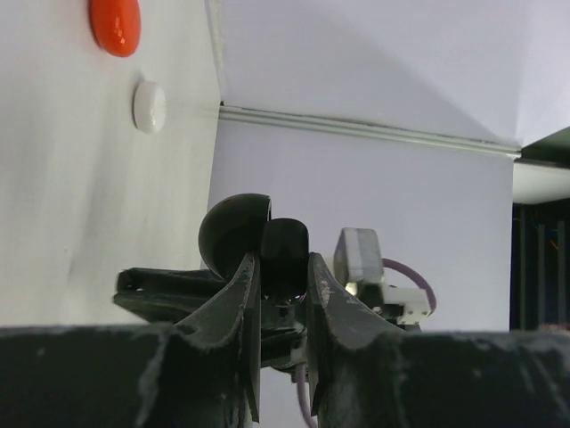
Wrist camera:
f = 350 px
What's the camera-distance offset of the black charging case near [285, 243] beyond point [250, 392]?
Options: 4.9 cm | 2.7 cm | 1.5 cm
2.7 cm
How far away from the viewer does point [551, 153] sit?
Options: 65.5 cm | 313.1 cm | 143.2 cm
143.2 cm
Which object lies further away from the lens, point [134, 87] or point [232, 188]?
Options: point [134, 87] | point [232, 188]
point [232, 188]
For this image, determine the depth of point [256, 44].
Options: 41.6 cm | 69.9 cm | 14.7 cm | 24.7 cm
69.9 cm
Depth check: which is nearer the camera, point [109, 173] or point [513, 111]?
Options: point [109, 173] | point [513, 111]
point [109, 173]
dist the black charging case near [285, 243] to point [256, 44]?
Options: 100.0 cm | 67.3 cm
67.3 cm
